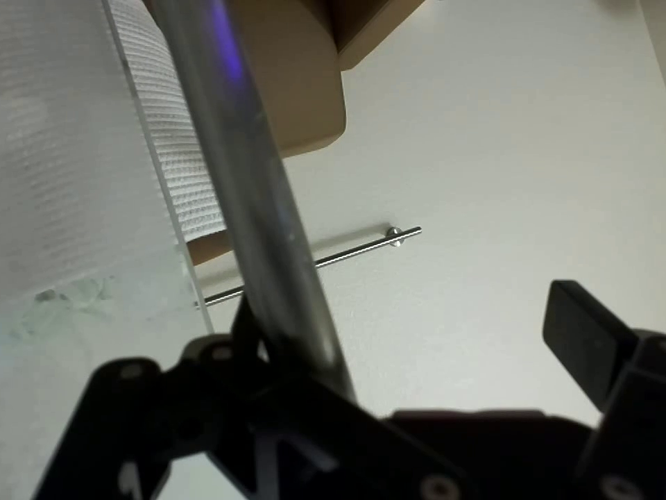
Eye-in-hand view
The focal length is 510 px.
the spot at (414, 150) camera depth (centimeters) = 130.0
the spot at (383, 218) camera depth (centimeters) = 125.2
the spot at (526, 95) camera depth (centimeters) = 145.6
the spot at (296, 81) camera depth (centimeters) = 97.9
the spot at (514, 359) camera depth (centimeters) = 137.0
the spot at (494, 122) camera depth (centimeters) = 140.2
